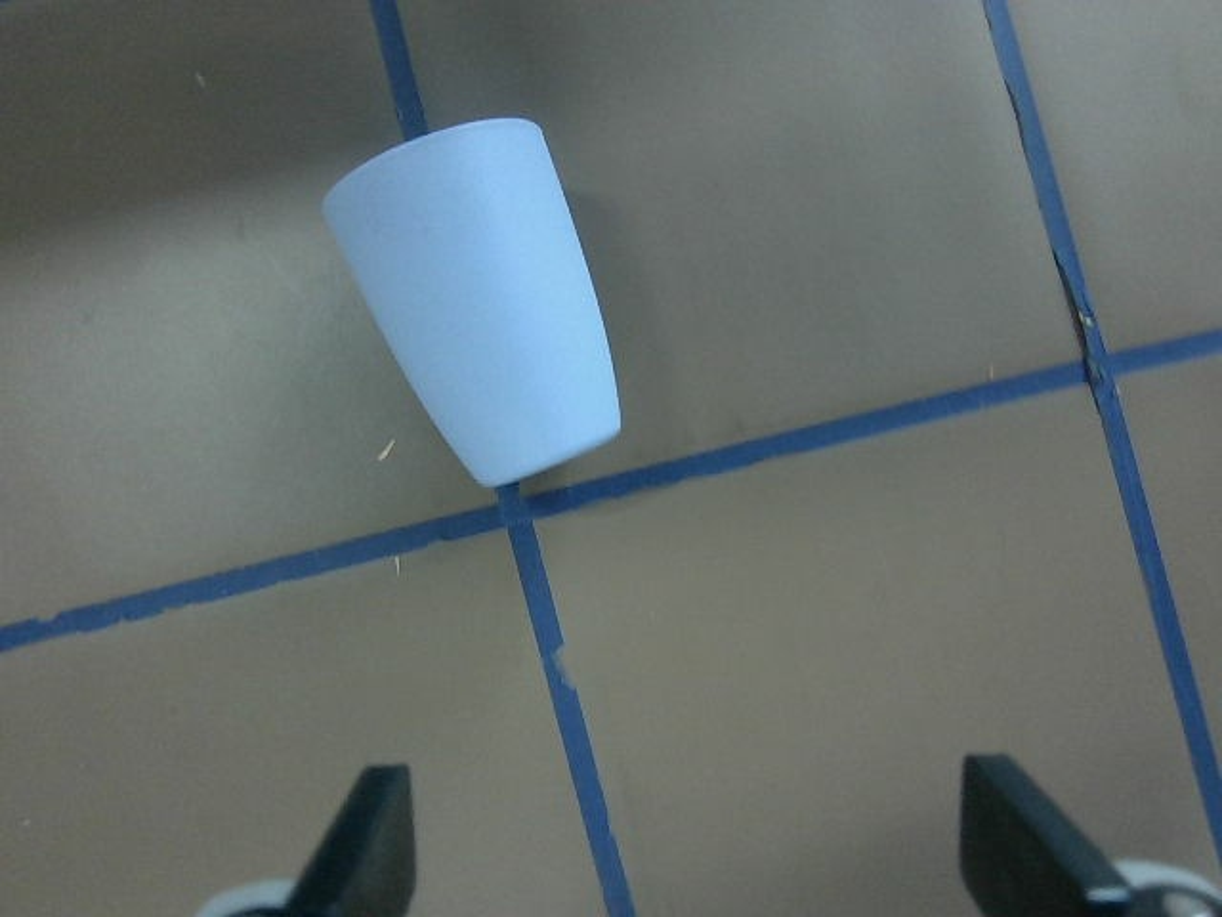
**Question:** Test: the cup width greater than 0.1 m?
**Answer:** No

**Question:** Sanity check: how long is the cup really (metres)? Round it.
**Answer:** 0.11 m

